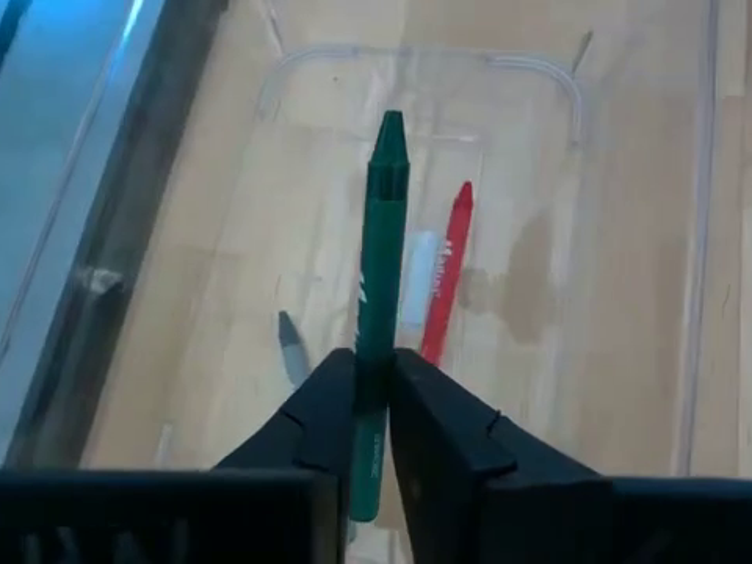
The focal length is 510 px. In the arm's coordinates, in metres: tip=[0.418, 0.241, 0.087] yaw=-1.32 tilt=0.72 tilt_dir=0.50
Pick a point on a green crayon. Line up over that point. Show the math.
Green crayon: at (375, 298)
Going straight down, the gripper lands at: (405, 415)
Offset right in the picture ≈ 0.003 m
Offset up in the picture ≈ 0.011 m
Picture right, in the arm's axes = (cos(yaw), sin(yaw)) = (cos(-1.32), sin(-1.32)) = (0.248, -0.969)
Picture up, in the arm's axes = (-sin(yaw), cos(yaw)) = (0.969, 0.248)
Move = offset right × picture right + offset up × picture up = 0.003 × (0.248, -0.969) + 0.011 × (0.969, 0.248) = (0.011, 0.000) m
Target = tip + move = (0.418, 0.241) + (0.011, 0.000) = (0.429, 0.241) m
Distance to move = √(0.011² + 0.000²) = 0.011 m
Lined up to begin with (within 0.02 m)? 0.011 < 0.02, so yes
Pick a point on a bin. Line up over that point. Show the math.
Bin: at (560, 94)
Going straight down, the gripper lands at: (405, 415)
Offset right in the picture ≈ 0.073 m
Offset up in the picture ≈ 0.133 m
Picture right, in the arm's axes = (cos(yaw), sin(yaw)) = (cos(-1.32), sin(-1.32)) = (0.248, -0.969)
Picture up, in the arm's axes = (-sin(yaw), cos(yaw)) = (0.969, 0.248)
Move = offset right × picture right + offset up × picture up = 0.073 × (0.248, -0.969) + 0.133 × (0.969, 0.248) = (0.147, -0.038) m
Target = tip + move = (0.418, 0.241) + (0.147, -0.038) = (0.565, 0.203) m
Distance to move = √(0.147² + (-0.038)²) = 0.152 m
Lined up to begin with (within 0.02 m)? 0.152 ≥ 0.02, so no
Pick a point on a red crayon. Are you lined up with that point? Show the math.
Red crayon: at (445, 271)
Going straight down, the gripper lands at: (405, 415)
Offset right in the picture ≈ 0.019 m
Offset up in the picture ≈ 0.056 m
Picture right, in the arm's axes = (cos(yaw), sin(yaw)) = (cos(-1.32), sin(-1.32)) = (0.248, -0.969)
Picture up, in the arm's axes = (-sin(yaw), cos(yaw)) = (0.969, 0.248)
Move = offset right × picture right + offset up × picture up = 0.019 × (0.248, -0.969) + 0.056 × (0.969, 0.248) = (0.059, -0.005) m
Target = tip + move = (0.418, 0.241) + (0.059, -0.005) = (0.477, 0.236) m
Distance to move = √(0.059² + (-0.005)²) = 0.059 m
Lined up (within 0.02 m)? 0.059 ≥ 0.02, so no
